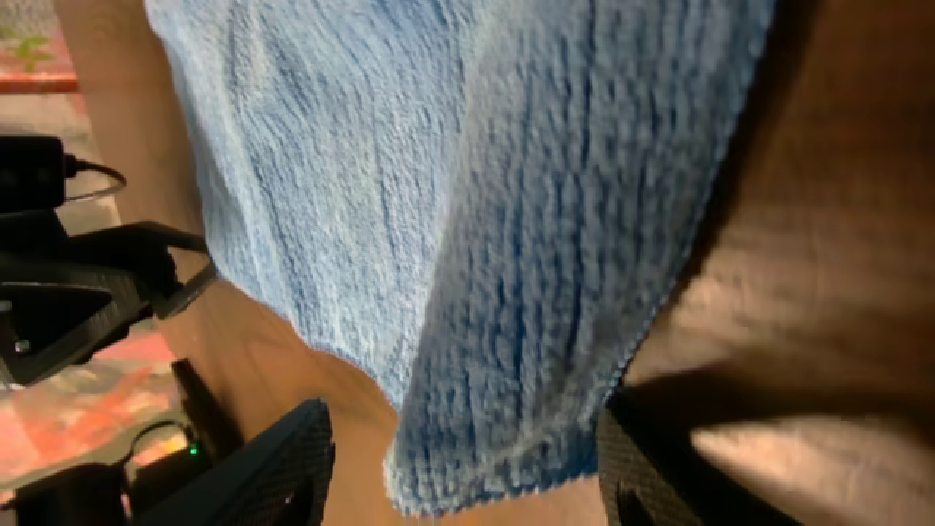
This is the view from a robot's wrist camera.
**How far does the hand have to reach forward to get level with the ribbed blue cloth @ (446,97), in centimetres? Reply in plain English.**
Roughly 3.1 centimeters ahead of the tips.

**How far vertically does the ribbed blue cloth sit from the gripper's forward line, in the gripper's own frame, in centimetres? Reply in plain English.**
About 6.1 centimeters up.

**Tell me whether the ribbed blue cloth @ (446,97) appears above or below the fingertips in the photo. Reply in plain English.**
In the photo, the ribbed blue cloth @ (446,97) is above the fingertips.

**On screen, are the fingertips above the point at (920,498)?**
Yes.

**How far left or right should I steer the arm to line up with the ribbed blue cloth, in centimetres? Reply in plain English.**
That's 0.4 centimeters to the left.

